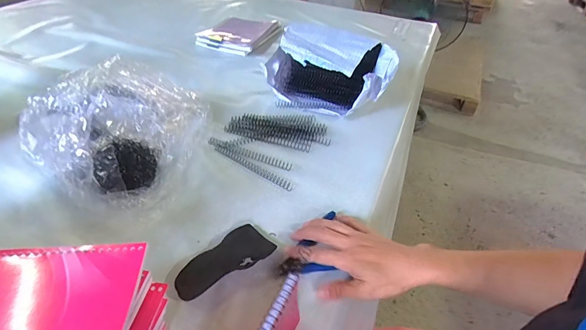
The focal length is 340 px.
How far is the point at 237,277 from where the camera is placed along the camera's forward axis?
39.4cm

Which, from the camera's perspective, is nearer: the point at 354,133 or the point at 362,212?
the point at 362,212

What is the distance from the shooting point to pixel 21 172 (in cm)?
50.8

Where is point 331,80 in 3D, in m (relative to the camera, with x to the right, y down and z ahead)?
(0.076, -0.168, 0.678)

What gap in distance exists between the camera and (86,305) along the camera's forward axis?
253 mm

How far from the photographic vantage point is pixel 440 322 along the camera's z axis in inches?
23.15

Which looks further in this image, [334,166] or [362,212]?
[334,166]

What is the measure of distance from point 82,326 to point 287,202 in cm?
29.6

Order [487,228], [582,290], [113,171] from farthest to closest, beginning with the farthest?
[487,228] > [113,171] > [582,290]

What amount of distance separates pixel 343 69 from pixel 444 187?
1254mm

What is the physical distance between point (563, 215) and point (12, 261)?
6.306ft

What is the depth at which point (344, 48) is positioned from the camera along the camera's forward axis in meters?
0.63

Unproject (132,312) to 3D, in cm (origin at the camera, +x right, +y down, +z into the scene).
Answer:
(-11.9, 10.9, 25.3)

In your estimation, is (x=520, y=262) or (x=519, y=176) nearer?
(x=520, y=262)

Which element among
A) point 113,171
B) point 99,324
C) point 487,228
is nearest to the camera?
point 99,324

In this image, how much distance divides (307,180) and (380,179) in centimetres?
11.8

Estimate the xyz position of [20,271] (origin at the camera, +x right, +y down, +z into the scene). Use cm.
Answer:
(-21.5, 8.4, 26.9)

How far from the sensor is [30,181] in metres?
0.50

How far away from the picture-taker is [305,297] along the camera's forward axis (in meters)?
0.39

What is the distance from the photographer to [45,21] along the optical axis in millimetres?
994

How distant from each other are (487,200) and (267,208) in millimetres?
1465

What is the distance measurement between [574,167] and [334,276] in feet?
6.65

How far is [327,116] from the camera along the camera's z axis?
2.135ft
